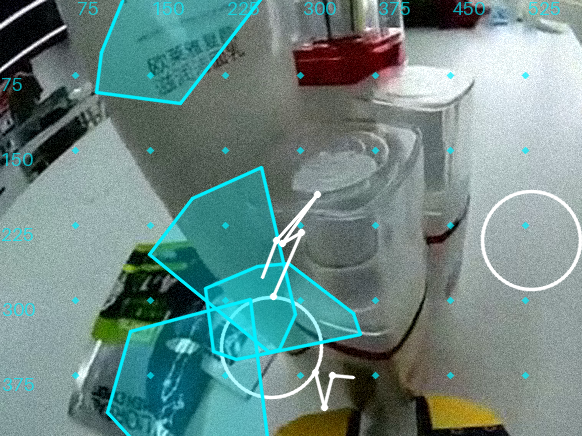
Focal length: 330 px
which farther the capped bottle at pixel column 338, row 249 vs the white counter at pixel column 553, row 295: The white counter
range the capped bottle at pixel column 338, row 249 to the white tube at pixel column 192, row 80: 5 cm
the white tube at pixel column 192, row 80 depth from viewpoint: 6 cm
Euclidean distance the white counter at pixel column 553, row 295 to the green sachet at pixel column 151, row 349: 24 cm
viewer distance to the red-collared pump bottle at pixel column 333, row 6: 8 cm
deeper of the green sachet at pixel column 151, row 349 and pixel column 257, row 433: The green sachet at pixel column 151, row 349
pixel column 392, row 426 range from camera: 11 cm
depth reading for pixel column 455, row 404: 7 cm
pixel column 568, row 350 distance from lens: 11 cm
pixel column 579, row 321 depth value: 11 cm
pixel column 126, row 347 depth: 19 cm
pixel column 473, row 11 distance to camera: 73 cm
